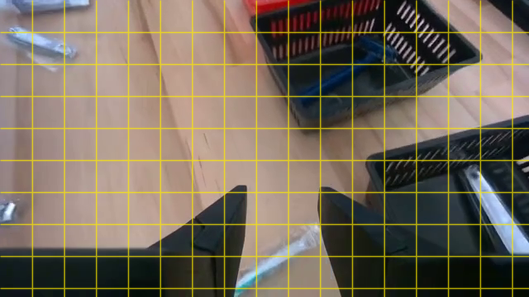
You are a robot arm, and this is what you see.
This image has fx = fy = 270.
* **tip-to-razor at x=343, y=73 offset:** 0.07 m to the right, 0.03 m up, 0.17 m forward.
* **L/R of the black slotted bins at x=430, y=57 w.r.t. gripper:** Right.
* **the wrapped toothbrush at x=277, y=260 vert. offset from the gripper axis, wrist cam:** 0.08 m down.
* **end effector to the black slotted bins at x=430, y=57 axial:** 0.16 m.
